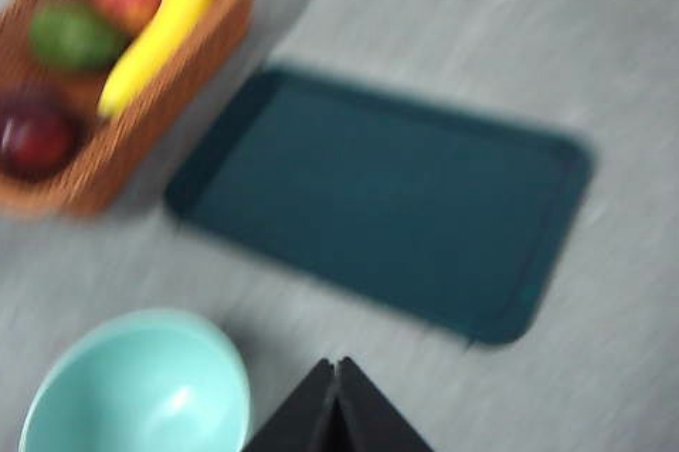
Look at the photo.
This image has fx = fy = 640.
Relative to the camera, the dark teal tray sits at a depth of 416 mm.
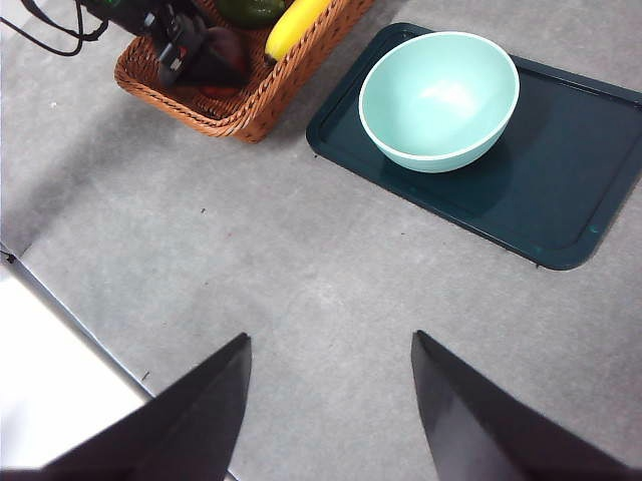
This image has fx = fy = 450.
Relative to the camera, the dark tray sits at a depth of 350 mm.
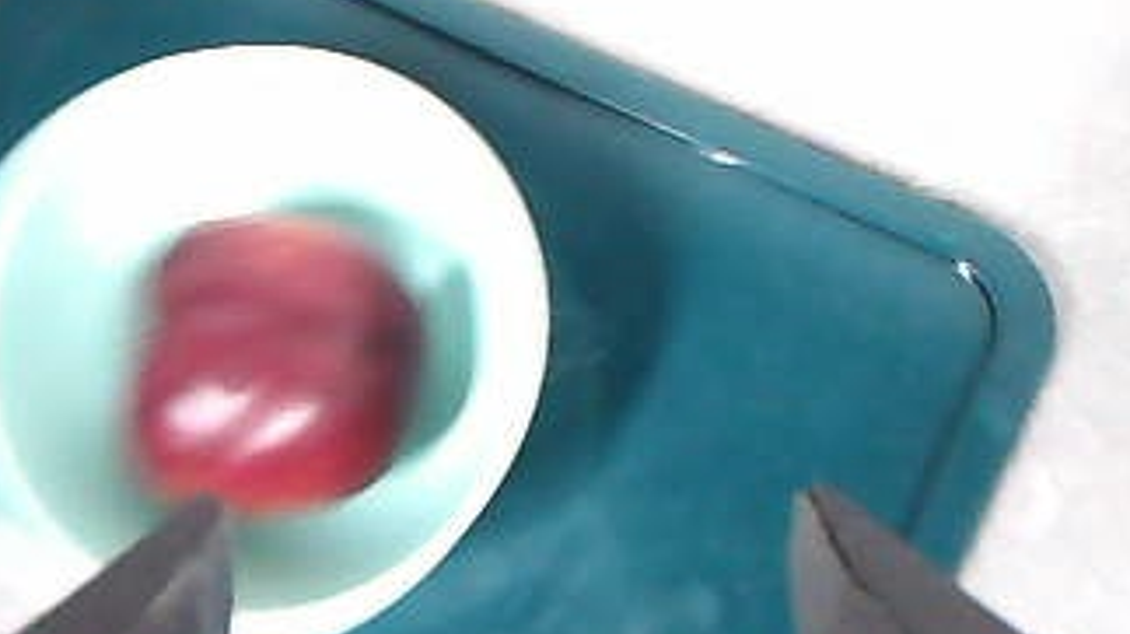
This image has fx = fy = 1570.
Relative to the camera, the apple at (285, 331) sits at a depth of 315 mm.
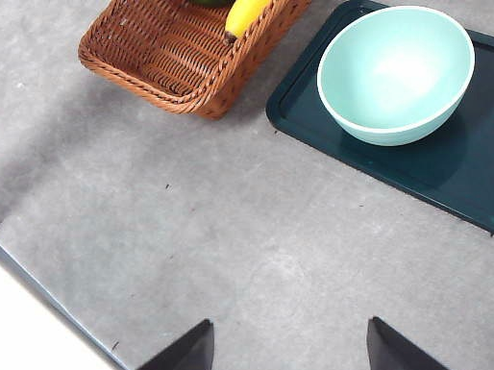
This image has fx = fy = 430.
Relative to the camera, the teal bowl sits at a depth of 393 mm.
